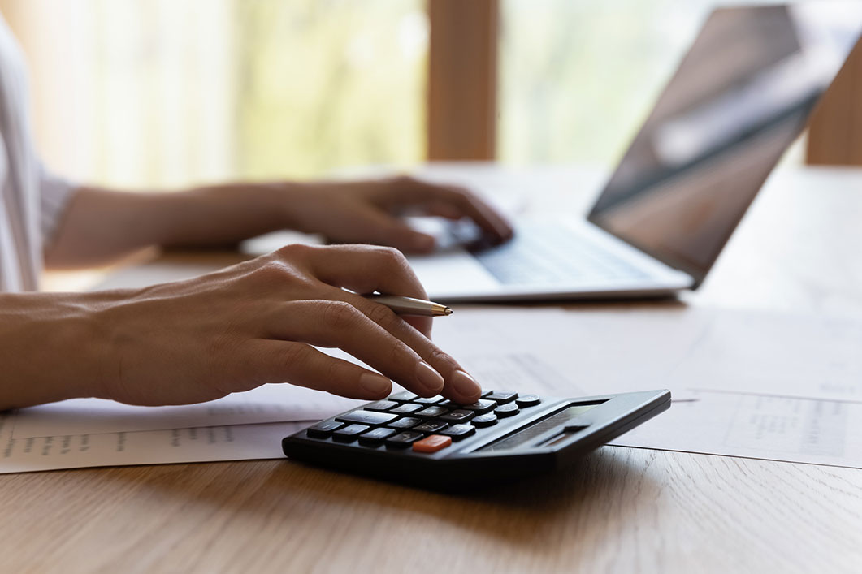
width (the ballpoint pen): 0.009 metres
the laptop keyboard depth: 1.034 metres
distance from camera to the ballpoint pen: 0.668 metres
